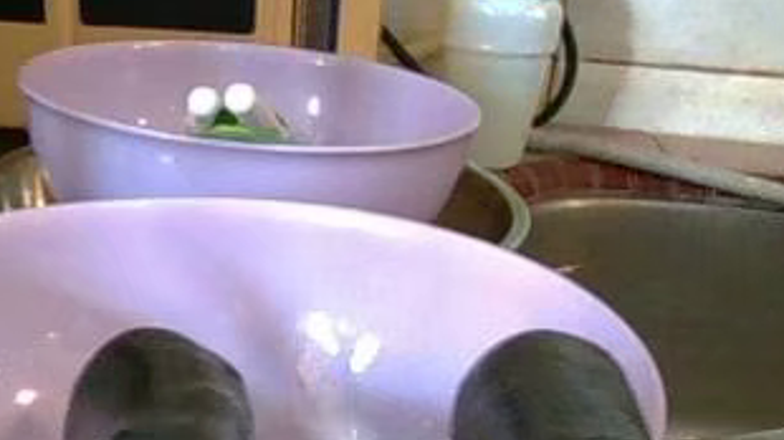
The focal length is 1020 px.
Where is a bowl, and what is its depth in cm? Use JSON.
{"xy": [413, 115], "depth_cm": 35.1}
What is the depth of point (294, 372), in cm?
22.6
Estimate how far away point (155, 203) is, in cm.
23.3
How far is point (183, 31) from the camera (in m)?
0.407
